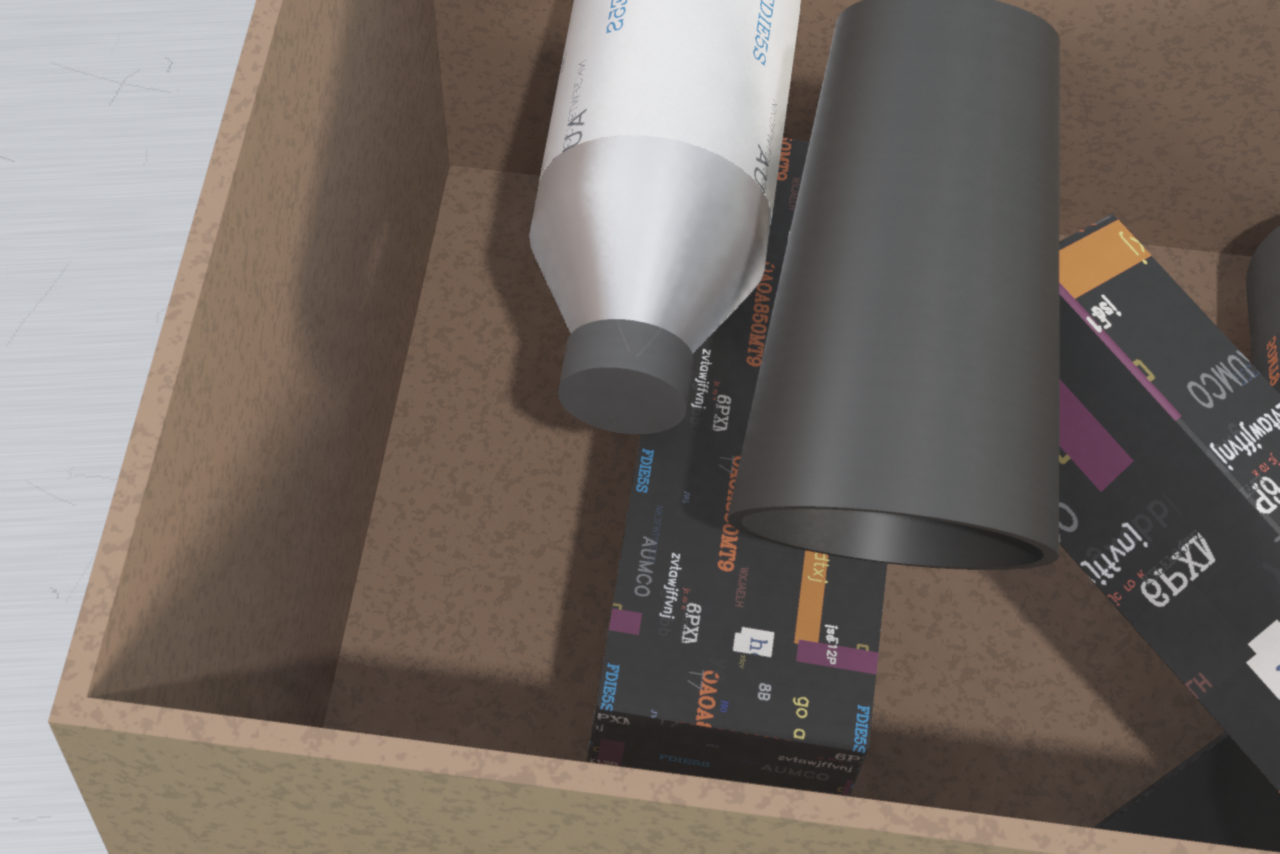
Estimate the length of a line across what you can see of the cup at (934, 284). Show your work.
Real span ≈ 5.8 cm
Edge pixels: (779, 284), (1059, 285)
Span in the image = √((1059 − 779)² + (285 − 284)²) = 280 px
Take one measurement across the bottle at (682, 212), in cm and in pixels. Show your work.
Real span ≈ 5.6 cm
Edge pixels: (537, 193), (770, 224)
Span in the image = √((770 − 537)² + (224 − 193)²) = 235 px
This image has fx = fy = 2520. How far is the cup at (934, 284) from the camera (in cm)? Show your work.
Depth = focal length × real span ÷ span in the image = 2520 × 5.8 ÷ 280 = 52.2 cm
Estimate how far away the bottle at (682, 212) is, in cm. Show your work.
Depth = focal length × real span ÷ span in the image = 2520 × 5.6 ÷ 235 = 60.1 cm
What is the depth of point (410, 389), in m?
0.738
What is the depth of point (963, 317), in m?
0.501
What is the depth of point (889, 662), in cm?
69.2
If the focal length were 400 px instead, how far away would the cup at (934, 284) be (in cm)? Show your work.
Depth = focal length × real span ÷ span in the image = 400 × 5.8 ÷ 280 = 8.3 cm
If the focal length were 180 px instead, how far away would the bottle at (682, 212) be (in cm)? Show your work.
Depth = focal length × real span ÷ span in the image = 180 × 5.6 ÷ 235 = 4.3 cm
